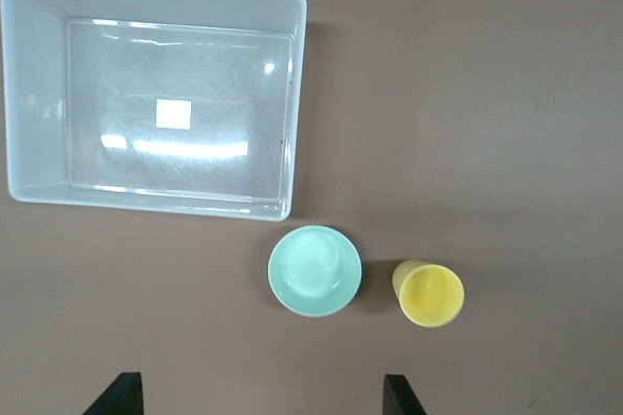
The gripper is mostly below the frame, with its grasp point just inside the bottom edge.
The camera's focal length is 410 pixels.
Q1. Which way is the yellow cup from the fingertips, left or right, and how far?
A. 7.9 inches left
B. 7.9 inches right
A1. B. 7.9 inches right

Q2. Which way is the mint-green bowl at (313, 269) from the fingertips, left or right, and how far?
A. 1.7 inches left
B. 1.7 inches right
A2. B. 1.7 inches right

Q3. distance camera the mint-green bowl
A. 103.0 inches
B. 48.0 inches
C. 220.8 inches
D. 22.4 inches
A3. D. 22.4 inches

